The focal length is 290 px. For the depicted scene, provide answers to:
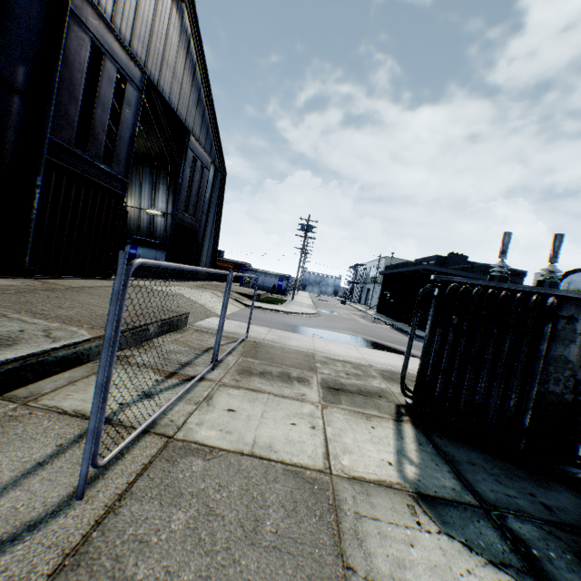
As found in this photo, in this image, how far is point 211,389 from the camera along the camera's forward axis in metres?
5.34

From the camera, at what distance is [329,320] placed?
2205 cm

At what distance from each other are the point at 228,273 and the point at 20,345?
3.41 meters

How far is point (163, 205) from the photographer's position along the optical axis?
2994 cm

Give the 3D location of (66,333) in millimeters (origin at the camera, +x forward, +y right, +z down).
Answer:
(5324, -4101, 790)

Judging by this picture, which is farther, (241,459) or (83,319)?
(83,319)

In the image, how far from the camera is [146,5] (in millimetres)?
13883

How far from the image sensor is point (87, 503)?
8.34 feet

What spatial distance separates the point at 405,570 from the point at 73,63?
16.1m

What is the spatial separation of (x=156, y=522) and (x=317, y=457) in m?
2.08

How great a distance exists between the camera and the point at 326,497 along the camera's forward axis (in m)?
3.19

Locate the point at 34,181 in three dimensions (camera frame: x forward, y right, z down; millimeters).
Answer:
(10164, -8941, -3827)

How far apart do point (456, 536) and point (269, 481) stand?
1999 mm

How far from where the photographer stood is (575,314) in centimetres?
466

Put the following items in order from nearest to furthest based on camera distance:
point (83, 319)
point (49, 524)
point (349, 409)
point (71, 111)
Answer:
point (49, 524) < point (349, 409) < point (83, 319) < point (71, 111)

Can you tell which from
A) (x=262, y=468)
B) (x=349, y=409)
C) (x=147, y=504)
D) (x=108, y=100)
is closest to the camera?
(x=147, y=504)

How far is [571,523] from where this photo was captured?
11.7ft

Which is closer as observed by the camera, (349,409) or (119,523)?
(119,523)

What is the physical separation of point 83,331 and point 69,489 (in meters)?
3.72

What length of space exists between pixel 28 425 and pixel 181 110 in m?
20.7

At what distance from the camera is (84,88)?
11234 mm

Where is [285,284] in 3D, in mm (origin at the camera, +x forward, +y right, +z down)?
(41031, -705, -833)
